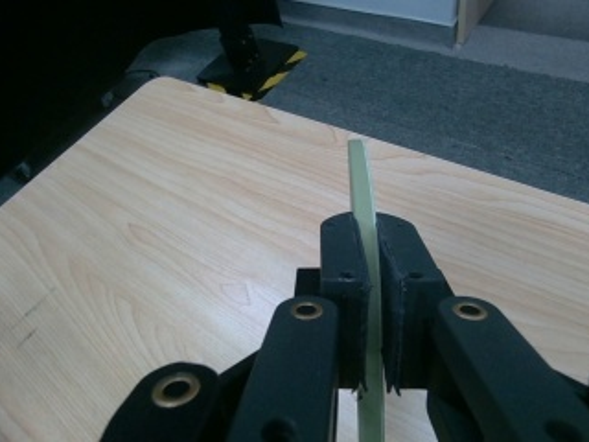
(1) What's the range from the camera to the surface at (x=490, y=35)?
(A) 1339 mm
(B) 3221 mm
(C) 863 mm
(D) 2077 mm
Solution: A
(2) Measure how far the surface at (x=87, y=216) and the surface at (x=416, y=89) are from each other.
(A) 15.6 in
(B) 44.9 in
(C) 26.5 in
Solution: B
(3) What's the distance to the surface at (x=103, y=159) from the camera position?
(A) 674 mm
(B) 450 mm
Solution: B
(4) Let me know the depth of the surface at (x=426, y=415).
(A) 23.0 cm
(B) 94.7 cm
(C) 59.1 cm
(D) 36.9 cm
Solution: A
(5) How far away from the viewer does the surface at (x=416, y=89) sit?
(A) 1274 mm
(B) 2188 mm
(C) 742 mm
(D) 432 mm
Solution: A
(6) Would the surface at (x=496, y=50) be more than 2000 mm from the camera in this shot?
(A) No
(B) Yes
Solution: A
